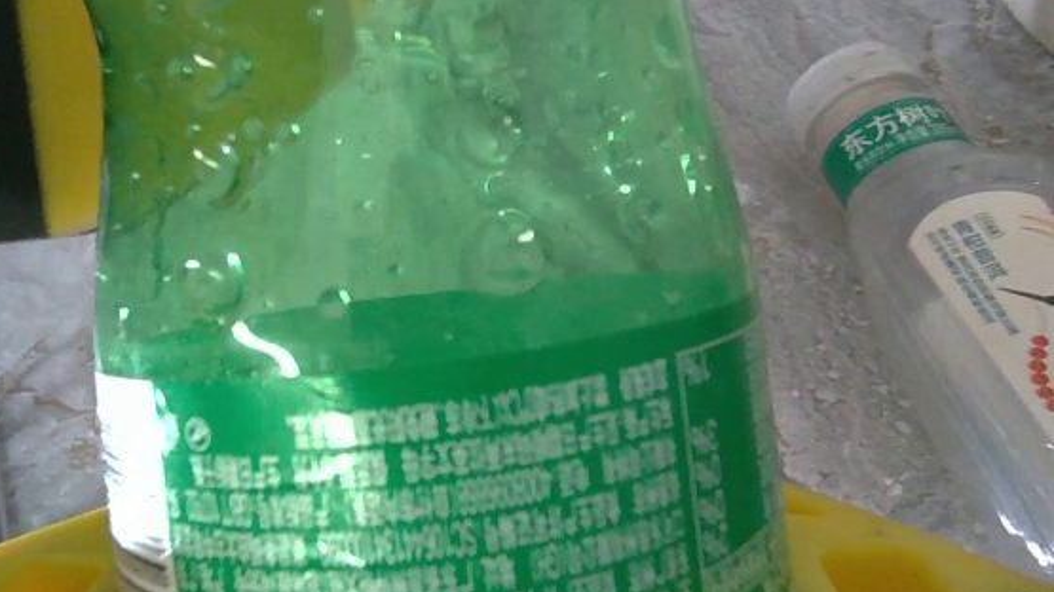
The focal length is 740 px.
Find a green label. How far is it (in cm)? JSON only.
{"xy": [553, 520], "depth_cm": 4.3}
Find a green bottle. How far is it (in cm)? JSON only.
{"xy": [435, 408], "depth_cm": 4.3}
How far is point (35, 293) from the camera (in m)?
0.450
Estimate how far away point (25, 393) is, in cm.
41.0
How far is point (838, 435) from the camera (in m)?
0.231
